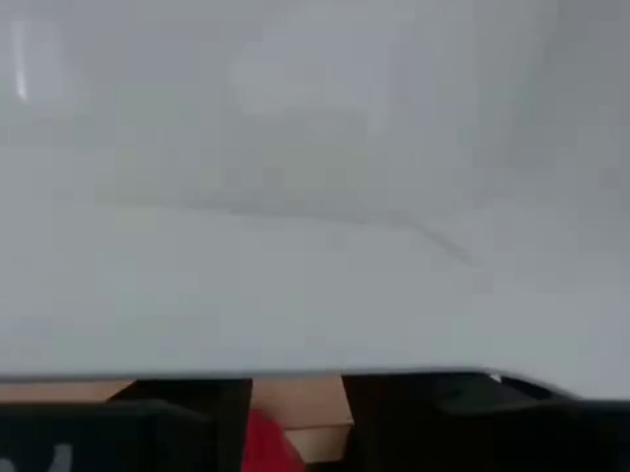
The TCP, moving up or down in the tool frame to center on the red basket at pixel 269,450, needs to go 87 mm down.
Depth-wise, along the approach, the red basket at pixel 269,450 lies in front of the fingers by 37 mm.
Seen from the wrist camera, the red basket at pixel 269,450 is offset from the fingertips by 6 mm left.
